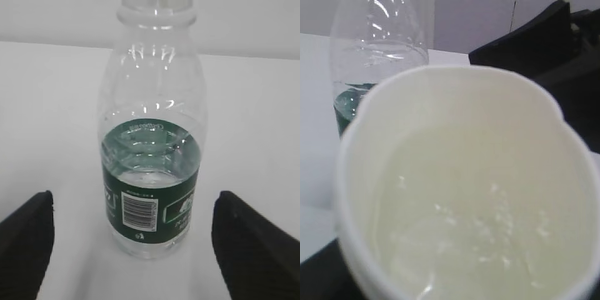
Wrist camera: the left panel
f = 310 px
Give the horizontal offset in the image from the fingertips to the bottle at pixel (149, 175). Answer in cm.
Right: 1.0 cm.
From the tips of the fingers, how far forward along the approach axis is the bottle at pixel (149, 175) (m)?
Approx. 0.040 m.
